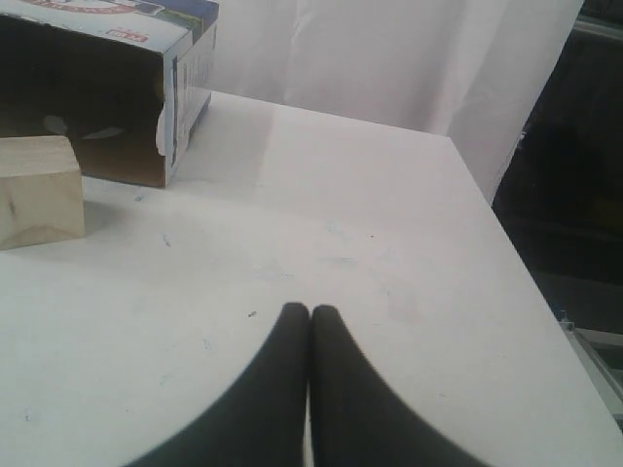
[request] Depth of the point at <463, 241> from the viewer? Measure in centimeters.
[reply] Roughly 48.8 centimetres
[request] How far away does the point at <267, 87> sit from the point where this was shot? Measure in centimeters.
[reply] Roughly 75.9 centimetres
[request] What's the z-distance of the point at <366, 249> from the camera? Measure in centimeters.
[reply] Roughly 44.2 centimetres
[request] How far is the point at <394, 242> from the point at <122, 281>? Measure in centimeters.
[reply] Roughly 24.5 centimetres
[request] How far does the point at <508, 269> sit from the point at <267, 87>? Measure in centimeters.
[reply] Roughly 46.9 centimetres
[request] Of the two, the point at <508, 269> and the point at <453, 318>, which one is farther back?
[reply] The point at <508, 269>
